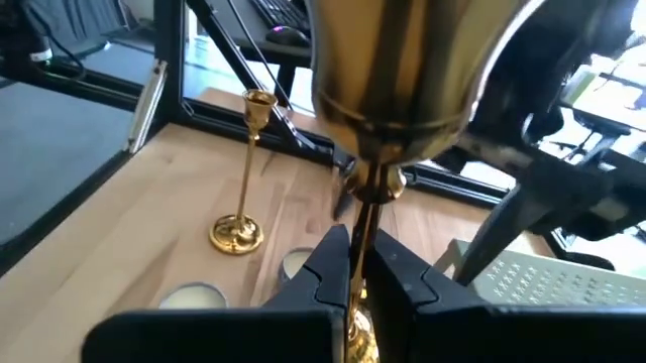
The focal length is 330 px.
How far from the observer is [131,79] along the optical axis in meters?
0.607

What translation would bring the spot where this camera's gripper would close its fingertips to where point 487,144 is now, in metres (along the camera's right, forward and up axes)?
(0.075, 0.068, 0.039)

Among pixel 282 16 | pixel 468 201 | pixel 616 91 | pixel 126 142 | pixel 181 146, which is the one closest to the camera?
pixel 126 142

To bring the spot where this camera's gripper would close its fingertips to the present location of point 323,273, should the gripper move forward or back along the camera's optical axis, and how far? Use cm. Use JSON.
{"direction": "back", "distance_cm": 3.8}

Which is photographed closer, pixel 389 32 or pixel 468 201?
pixel 389 32

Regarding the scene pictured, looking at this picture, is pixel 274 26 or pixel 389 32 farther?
pixel 274 26

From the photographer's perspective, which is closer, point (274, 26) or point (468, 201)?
point (468, 201)

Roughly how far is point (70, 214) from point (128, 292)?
135 millimetres

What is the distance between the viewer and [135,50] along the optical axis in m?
2.672

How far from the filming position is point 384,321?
7.5 cm

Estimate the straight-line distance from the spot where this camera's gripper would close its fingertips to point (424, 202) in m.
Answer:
0.515

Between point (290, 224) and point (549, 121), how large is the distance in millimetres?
348

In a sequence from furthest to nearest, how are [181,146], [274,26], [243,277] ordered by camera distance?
[274,26], [181,146], [243,277]

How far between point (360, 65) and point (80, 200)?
0.452 m

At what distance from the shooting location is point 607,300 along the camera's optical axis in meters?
0.277

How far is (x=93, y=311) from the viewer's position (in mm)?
298

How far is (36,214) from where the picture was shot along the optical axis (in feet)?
1.186

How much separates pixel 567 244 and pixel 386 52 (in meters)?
0.676

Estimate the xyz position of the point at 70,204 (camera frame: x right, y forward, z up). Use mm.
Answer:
(-308, 382, -26)

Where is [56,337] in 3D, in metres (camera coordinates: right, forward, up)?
(-0.233, 0.275, -0.132)

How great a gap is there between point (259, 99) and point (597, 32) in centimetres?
25.9

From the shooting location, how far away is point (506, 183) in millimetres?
712

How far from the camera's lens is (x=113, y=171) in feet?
1.448

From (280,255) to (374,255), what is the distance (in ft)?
1.132

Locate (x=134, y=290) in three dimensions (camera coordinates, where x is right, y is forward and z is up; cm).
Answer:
(-19.6, 32.4, -10.9)

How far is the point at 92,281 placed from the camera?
31.9cm

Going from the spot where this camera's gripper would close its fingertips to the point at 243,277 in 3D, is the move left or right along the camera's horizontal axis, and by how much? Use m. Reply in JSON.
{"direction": "left", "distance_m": 0.109}
